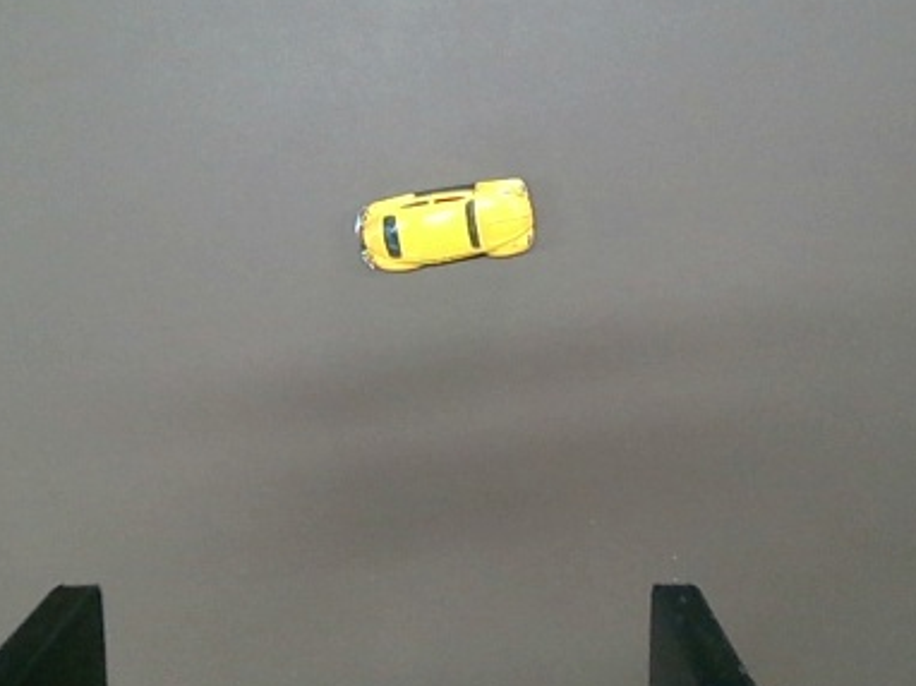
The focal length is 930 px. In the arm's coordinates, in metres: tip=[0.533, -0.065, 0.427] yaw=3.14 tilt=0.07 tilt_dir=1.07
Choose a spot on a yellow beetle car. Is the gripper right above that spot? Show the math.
Yellow beetle car: pixel (444, 226)
Going straight down, the gripper lands at: (445, 251)
Gap right in the image ~ 0.000 m
Gap up in the image ~ 0.015 m
Image right, in the arm's axes = (cos(yaw), sin(yaw)) = (cos(3.14), sin(3.14)) = (-1.000, 0.002)
Image up, in the arm's axes = (-sin(yaw), cos(yaw)) = (-0.002, -1.000)
Move = gap right * image right + gap up * image up = 0.000 * (-1.000, 0.002) + 0.015 * (-0.002, -1.000) = (0.000, -0.015) m
Goal = tip + move = (0.533, -0.065) + (0.000, -0.015) = (0.533, -0.080) m
Length of the move = sqrt(0.000**2 + (-0.015)**2) = 0.015 m
Lined up (within 0.02 m)? 0.015 < 0.02, so yes
